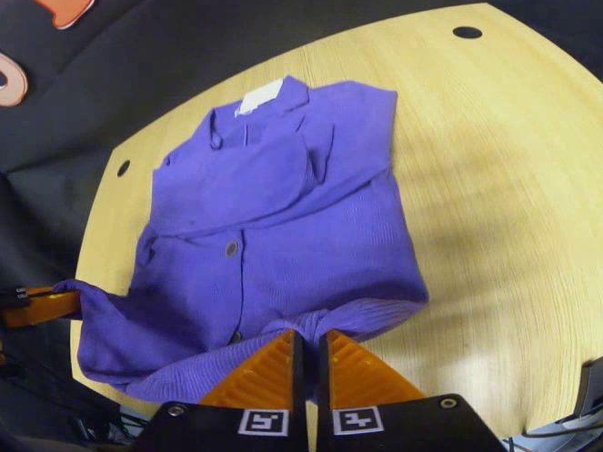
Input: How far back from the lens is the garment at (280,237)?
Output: about 31.7 centimetres
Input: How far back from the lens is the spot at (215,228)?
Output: about 34.8 centimetres
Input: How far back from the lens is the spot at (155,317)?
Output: about 30.5 centimetres
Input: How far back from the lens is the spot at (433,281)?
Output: about 23.6 centimetres
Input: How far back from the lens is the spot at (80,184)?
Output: about 79.2 centimetres
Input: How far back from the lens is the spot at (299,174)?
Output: about 30.3 centimetres
